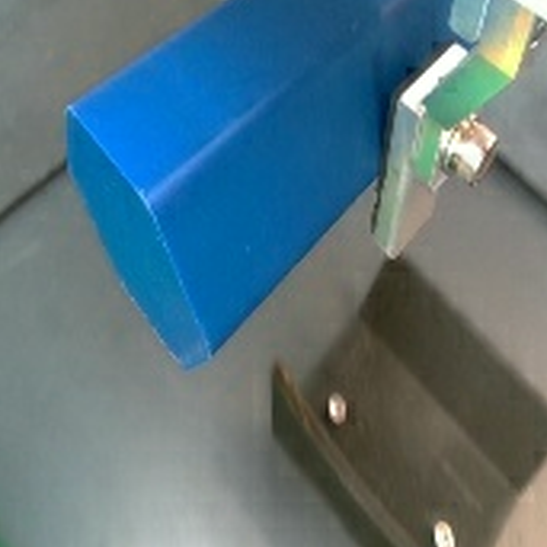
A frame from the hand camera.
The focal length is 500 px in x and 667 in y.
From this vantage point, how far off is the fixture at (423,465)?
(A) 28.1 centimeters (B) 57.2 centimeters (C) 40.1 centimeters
A

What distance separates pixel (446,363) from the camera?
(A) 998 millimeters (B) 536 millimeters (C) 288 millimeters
C

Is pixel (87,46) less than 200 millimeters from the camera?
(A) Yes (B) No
B

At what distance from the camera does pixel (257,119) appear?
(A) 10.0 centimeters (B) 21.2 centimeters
A

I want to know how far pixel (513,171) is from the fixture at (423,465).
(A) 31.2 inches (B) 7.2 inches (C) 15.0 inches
B

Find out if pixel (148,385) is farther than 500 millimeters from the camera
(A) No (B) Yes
A

